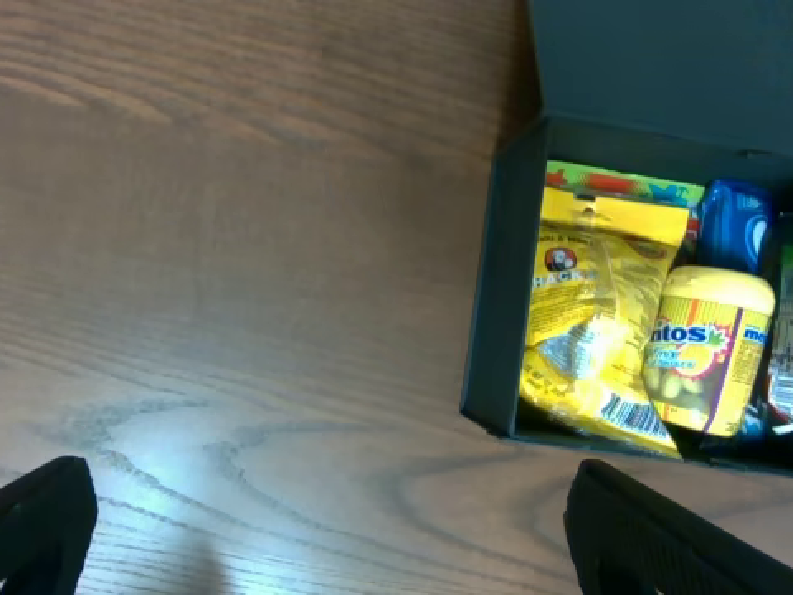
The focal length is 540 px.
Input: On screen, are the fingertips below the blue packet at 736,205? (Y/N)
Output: Y
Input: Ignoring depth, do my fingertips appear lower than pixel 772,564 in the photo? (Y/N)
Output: N
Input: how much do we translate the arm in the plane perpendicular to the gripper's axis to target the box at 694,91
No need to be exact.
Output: 217 mm to the right; 44 mm up
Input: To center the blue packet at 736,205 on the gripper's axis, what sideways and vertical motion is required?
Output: 264 mm to the right; 25 mm down
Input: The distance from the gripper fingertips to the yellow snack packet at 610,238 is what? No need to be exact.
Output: 301 mm
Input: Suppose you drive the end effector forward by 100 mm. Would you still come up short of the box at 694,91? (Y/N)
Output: Y
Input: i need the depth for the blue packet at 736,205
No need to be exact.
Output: 342 mm
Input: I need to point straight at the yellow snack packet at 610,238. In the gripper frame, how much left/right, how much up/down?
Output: 175 mm to the right; 40 mm down
